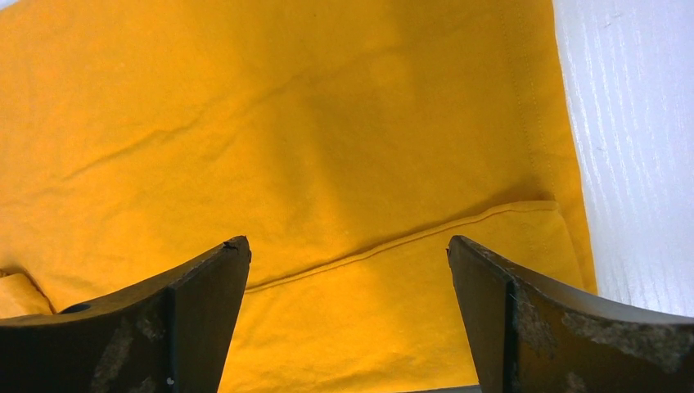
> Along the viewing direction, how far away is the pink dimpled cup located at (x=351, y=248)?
Not visible
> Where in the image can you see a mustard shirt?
(x=286, y=123)
